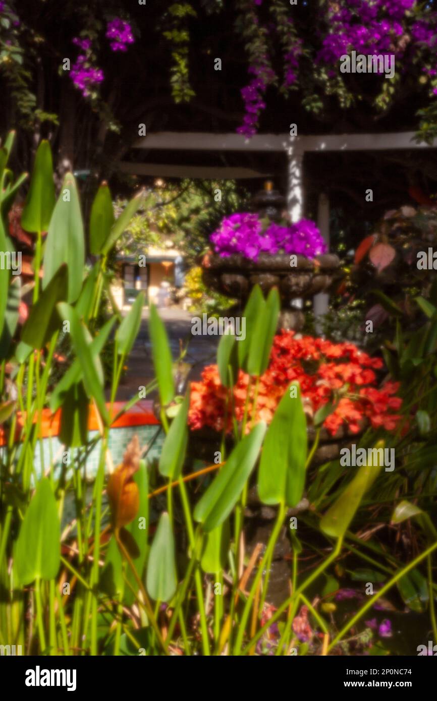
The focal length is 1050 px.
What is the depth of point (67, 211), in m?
3.51
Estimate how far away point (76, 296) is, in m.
3.56
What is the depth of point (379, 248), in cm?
591.6
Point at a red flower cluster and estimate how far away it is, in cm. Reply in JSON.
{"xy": [315, 384], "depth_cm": 460.9}
